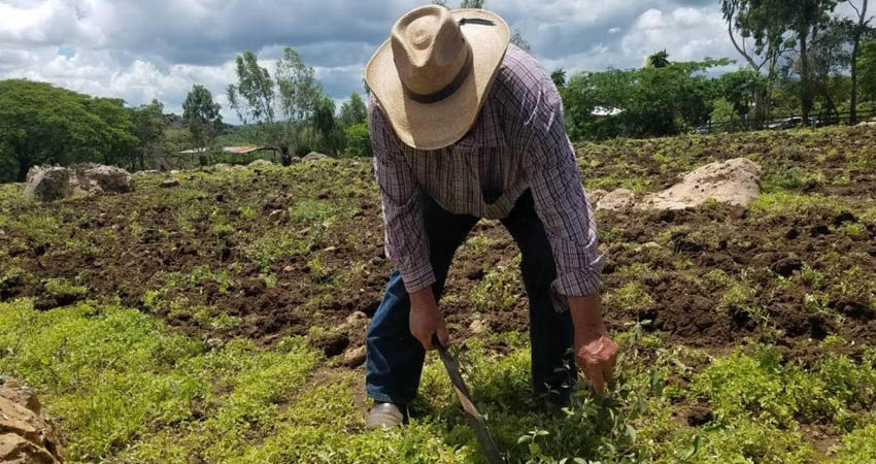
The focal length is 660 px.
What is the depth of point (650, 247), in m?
6.113
